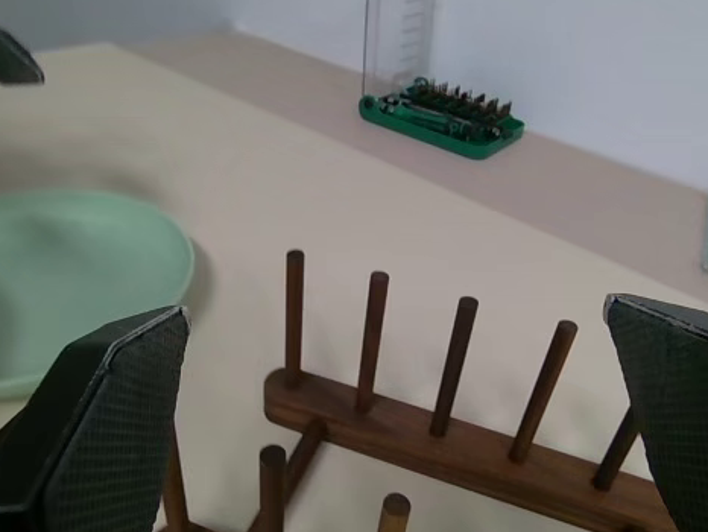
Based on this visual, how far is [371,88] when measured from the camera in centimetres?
65.1

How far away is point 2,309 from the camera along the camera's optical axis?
1.085 feet

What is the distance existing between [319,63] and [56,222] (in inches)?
19.22

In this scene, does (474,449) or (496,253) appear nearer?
(474,449)

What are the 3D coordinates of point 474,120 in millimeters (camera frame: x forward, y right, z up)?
(613, 122, 147)

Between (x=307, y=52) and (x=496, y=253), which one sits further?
(x=307, y=52)

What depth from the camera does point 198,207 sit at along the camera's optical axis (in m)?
0.450

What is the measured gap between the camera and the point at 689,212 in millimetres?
532

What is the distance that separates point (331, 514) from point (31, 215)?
0.290 metres

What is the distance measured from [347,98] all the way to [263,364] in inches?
17.65

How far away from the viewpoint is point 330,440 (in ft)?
0.914

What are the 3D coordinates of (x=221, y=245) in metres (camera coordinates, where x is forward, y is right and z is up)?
(0.410, -0.091, 0.014)

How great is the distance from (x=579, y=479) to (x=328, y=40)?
67.1 centimetres

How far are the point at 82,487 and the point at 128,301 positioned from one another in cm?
30.0

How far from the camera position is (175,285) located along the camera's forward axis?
346mm

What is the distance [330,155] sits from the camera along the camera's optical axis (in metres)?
0.557

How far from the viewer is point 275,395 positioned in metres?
0.281

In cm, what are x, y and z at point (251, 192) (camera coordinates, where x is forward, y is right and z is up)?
(47.7, -8.2, 5.8)

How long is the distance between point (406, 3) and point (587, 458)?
1.713 ft

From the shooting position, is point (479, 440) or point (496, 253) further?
point (496, 253)

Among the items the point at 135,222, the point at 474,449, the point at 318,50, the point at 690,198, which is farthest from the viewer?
the point at 318,50

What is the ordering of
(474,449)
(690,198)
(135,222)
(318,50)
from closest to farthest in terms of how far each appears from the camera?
(474,449), (135,222), (690,198), (318,50)

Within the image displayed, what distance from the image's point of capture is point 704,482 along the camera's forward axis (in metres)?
0.076
